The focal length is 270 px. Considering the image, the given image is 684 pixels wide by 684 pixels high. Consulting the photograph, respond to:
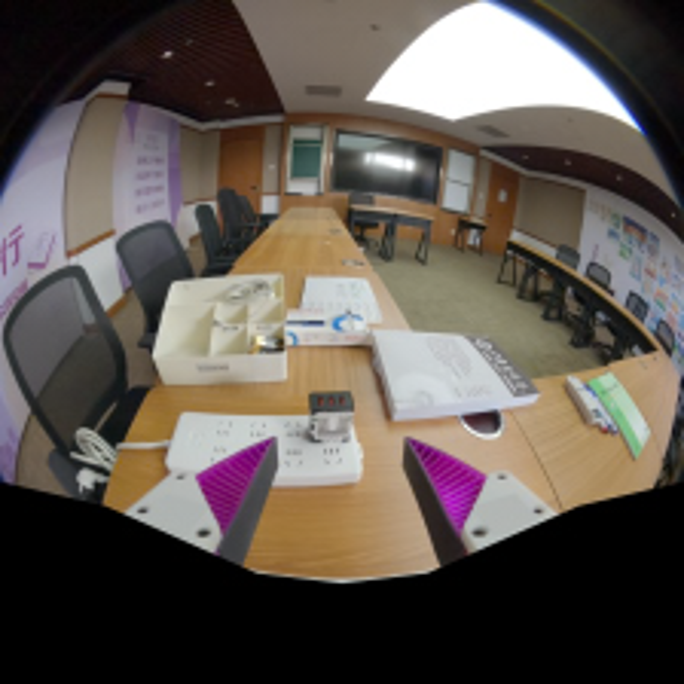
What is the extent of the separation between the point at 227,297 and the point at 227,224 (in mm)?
1899

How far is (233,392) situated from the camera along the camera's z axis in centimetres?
36.9

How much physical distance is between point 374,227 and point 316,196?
1579 millimetres

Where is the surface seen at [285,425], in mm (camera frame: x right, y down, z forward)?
(-66, 99, 296)

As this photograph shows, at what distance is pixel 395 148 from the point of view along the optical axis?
429.0 cm

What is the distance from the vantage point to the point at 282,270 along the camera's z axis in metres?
0.82

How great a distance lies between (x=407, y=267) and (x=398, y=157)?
2844mm

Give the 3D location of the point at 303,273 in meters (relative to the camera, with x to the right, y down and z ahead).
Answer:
(-0.122, -0.213, 0.817)

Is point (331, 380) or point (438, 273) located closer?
point (331, 380)

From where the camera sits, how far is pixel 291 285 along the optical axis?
729mm

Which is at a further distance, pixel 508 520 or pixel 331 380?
pixel 331 380

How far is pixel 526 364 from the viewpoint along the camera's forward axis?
1.82 meters

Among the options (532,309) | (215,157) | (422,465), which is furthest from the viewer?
(215,157)

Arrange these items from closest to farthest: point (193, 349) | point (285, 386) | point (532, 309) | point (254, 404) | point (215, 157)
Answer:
point (254, 404) < point (285, 386) < point (193, 349) < point (532, 309) < point (215, 157)

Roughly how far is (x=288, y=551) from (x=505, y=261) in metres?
4.43

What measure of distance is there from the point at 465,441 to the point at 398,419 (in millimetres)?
102

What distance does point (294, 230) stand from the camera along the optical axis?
4.689 ft

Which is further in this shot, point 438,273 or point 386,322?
point 438,273

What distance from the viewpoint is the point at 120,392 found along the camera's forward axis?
67.9cm

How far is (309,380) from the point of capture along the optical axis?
0.41 m

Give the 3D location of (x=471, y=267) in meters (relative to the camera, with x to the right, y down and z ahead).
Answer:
(2.254, -1.288, 4.157)

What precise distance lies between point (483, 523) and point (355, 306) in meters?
0.57

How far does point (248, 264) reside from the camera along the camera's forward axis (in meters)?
0.86
